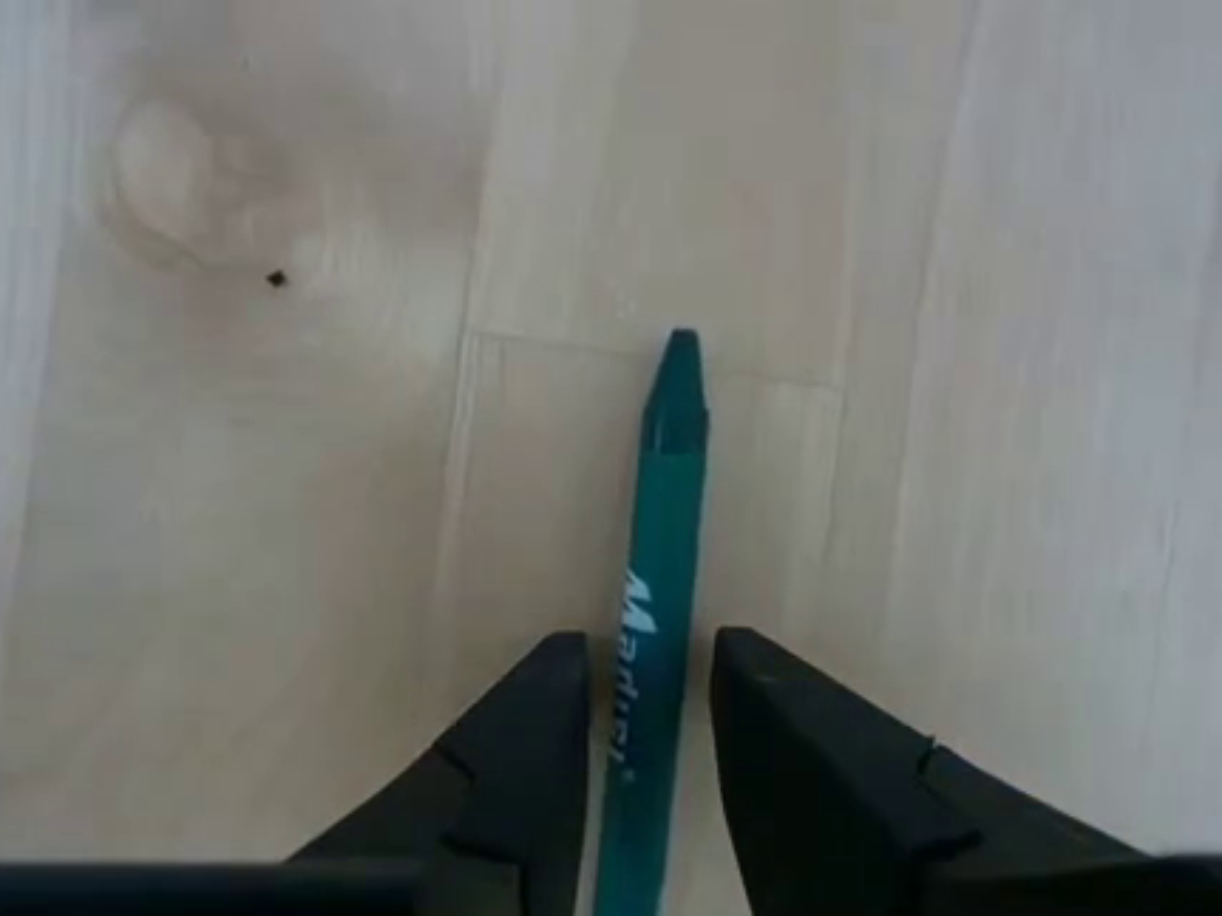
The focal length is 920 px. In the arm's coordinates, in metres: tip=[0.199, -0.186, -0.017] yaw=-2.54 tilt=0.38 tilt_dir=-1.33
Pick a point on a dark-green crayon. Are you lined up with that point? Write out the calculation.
Dark-green crayon: at (650, 540)
Spot straight below the gripper: (640, 681)
Error right in the picture ~ -0.002 m
Error up in the picture ~ 0.017 m
Picture right, in the arm's axes = (cos(yaw), sin(yaw)) = (cos(-2.54), sin(-2.54)) = (-0.824, -0.566)
Picture up, in the arm's axes = (-sin(yaw), cos(yaw)) = (0.566, -0.824)
Move = error right * picture right + error up * picture up = -0.002 * (-0.824, -0.566) + 0.017 * (0.566, -0.824) = (0.011, -0.013) m
New position = tip + move = (0.199, -0.186) + (0.011, -0.013) = (0.210, -0.199) m
Length of the move = sqrt(0.011**2 + (-0.013)**2) = 0.017 m
Lined up (within 0.02 m)? 0.017 < 0.02, so yes
